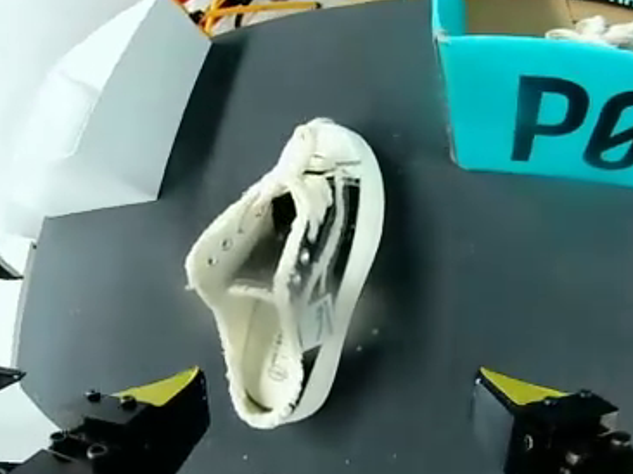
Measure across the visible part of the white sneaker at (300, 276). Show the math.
Real size ≈ 13.3 cm
Edge pixels: (197, 242), (358, 296)
Size in the image = √((358 - 197)² + (296 - 242)²) = 170 px
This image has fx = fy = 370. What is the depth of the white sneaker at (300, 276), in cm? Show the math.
Distance = focal length · real size / size in the image = 370 · 13.3 / 170 = 28.9 cm
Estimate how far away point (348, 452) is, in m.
0.268
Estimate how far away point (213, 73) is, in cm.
47.5
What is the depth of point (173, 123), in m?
0.454
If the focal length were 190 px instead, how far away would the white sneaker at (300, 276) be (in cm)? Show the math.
Distance = focal length · real size / size in the image = 190 · 13.3 / 170 = 14.9 cm
